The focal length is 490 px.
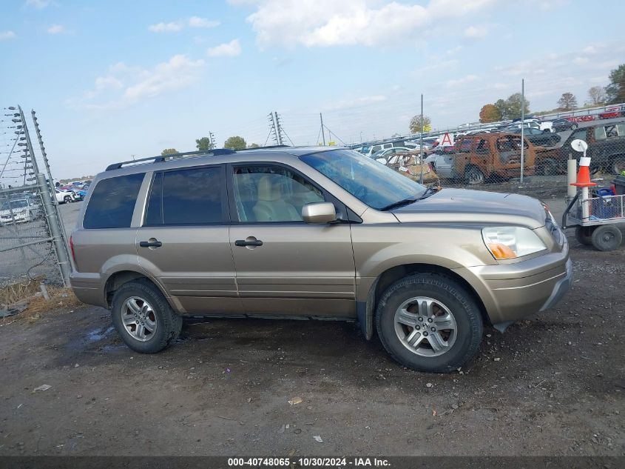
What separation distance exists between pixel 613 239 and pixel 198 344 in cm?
565

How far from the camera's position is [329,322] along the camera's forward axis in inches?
206

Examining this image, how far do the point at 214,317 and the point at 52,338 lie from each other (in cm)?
269

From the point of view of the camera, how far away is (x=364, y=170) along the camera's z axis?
471 cm

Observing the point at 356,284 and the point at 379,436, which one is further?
the point at 356,284

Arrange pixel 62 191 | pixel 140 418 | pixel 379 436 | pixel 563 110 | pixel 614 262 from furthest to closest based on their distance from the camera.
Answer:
pixel 563 110 → pixel 62 191 → pixel 614 262 → pixel 140 418 → pixel 379 436

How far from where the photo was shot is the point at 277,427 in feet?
11.1

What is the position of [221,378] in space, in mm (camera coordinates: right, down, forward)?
(-794, 1258, 4262)

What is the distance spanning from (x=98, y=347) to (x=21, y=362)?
820 millimetres

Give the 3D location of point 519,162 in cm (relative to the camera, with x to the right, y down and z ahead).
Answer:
(632, -219, 1491)

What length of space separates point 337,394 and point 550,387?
5.02ft

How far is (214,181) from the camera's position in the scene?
4.55 meters

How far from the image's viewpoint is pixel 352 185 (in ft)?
14.0

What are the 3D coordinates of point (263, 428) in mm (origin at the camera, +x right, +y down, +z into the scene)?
(-340, 1351, 3404)

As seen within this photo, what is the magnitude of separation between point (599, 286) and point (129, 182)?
515cm

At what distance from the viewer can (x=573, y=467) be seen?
2643 millimetres

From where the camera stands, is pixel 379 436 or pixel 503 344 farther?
pixel 503 344

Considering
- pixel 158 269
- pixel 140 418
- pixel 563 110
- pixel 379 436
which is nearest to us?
pixel 379 436

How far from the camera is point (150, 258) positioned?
472cm

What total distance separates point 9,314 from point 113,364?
3.54 meters

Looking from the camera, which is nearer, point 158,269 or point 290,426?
point 290,426

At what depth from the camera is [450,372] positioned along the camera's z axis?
3.83 meters

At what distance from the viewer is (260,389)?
3.98 metres
